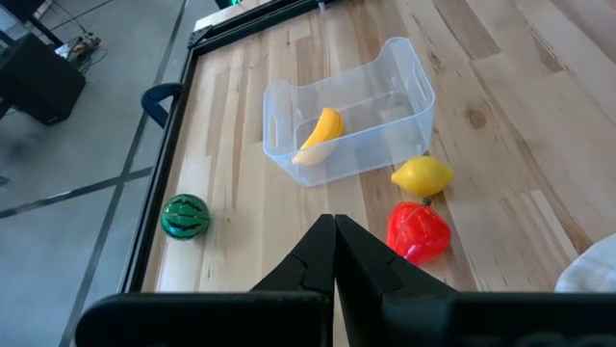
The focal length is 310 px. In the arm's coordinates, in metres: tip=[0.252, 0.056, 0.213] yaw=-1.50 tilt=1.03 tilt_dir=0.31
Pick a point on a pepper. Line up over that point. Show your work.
Pepper: at (418, 229)
Going straight down, the gripper lands at: (415, 337)
Gap right in the image ≈ 0.023 m
Gap up in the image ≈ 0.084 m
Image right, in the arm's axes = (cos(yaw), sin(yaw)) = (cos(-1.50), sin(-1.50)) = (0.071, -0.997)
Image up, in the arm's axes = (-sin(yaw), cos(yaw)) = (0.997, 0.071)
Move = gap right × image right + gap up × image up = 0.023 × (0.071, -0.997) + 0.084 × (0.997, 0.071) = (0.085, -0.017) m
Goal = tip + move = (0.252, 0.056) + (0.085, -0.017) = (0.337, 0.039) m
Distance to move = √(0.085² + (-0.017)²) = 0.087 m
Lined up before moving (within 0.02 m)? 0.087 ≥ 0.02, so no
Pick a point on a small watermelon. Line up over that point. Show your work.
Small watermelon: at (185, 216)
Going straight down, the gripper lands at: (415, 337)
Gap right in the image ≈ -0.254 m
Gap up in the image ≈ 0.146 m
Image right, in the arm's axes = (cos(yaw), sin(yaw)) = (cos(-1.50), sin(-1.50)) = (0.071, -0.997)
Image up, in the arm's axes = (-sin(yaw), cos(yaw)) = (0.997, 0.071)
Move = gap right × image right + gap up × image up = -0.254 × (0.071, -0.997) + 0.146 × (0.997, 0.071) = (0.128, 0.264) m
Goal = tip + move = (0.252, 0.056) + (0.128, 0.264) = (0.380, 0.320) m
Distance to move = √(0.128² + 0.264²) = 0.293 m
Lined up before moving (within 0.02 m)? 0.293 ≥ 0.02, so no
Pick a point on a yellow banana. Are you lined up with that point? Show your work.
Yellow banana: at (328, 129)
Going straight down, the gripper lands at: (415, 337)
Gap right in the image ≈ -0.060 m
Gap up in the image ≈ 0.243 m
Image right, in the arm's axes = (cos(yaw), sin(yaw)) = (cos(-1.50), sin(-1.50)) = (0.071, -0.997)
Image up, in the arm's axes = (-sin(yaw), cos(yaw)) = (0.997, 0.071)
Move = gap right × image right + gap up × image up = -0.060 × (0.071, -0.997) + 0.243 × (0.997, 0.071) = (0.238, 0.077) m
Goal = tip + move = (0.252, 0.056) + (0.238, 0.077) = (0.490, 0.133) m
Distance to move = √(0.238² + 0.077²) = 0.250 m
Lined up (within 0.02 m)? 0.250 ≥ 0.02, so no
